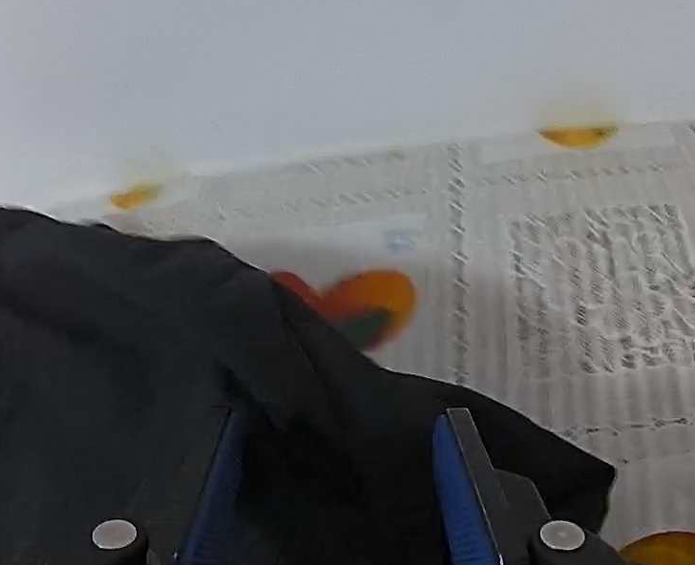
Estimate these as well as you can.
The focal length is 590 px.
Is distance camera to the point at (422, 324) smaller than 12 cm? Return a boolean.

False

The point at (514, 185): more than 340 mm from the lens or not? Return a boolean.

False

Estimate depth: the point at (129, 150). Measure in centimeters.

34.2 cm

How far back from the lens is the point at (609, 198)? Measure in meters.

0.236 m

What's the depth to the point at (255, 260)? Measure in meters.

0.270 m

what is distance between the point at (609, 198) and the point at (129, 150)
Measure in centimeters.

27.5 cm

